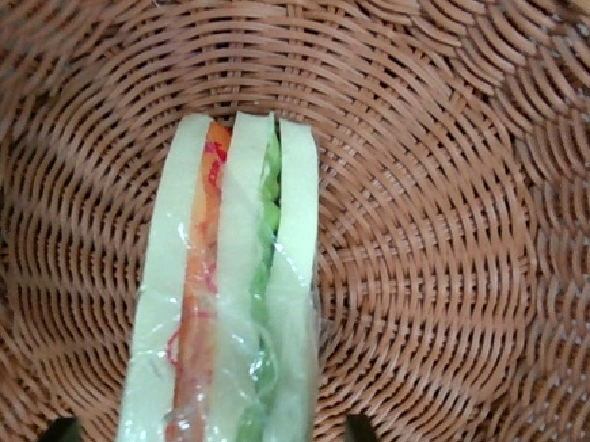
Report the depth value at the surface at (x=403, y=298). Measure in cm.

Somewhere near 20.3 centimetres.

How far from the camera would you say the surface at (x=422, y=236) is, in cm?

Approximately 19.7 centimetres.

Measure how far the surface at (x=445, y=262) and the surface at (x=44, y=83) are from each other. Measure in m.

Roughly 0.164 metres in a straight line.

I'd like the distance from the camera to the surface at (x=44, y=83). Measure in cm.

The depth is 19.6 centimetres.

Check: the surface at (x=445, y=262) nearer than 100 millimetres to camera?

No.

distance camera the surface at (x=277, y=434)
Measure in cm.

The surface at (x=277, y=434) sits about 12.7 centimetres away.

